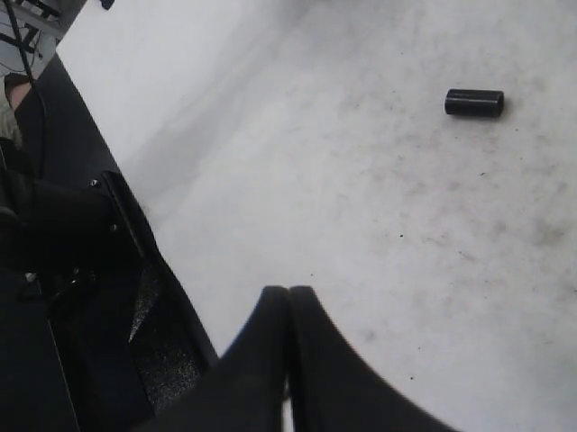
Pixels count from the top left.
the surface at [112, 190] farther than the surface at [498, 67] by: 188 millimeters
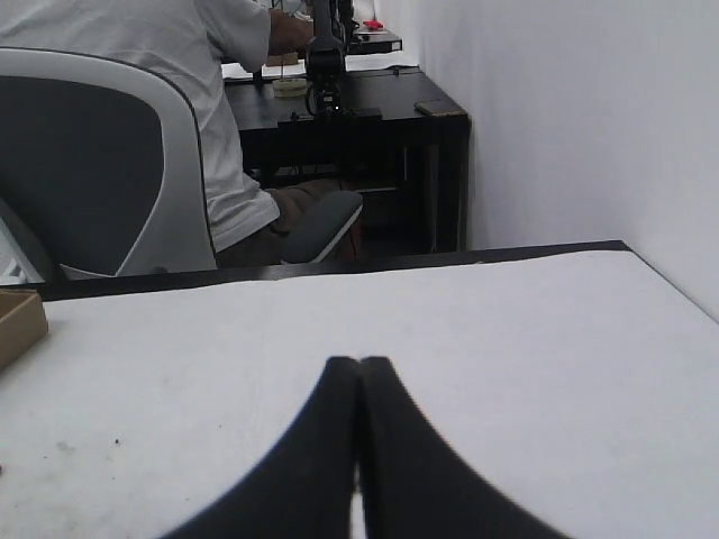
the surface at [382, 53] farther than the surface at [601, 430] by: 2155 millimeters
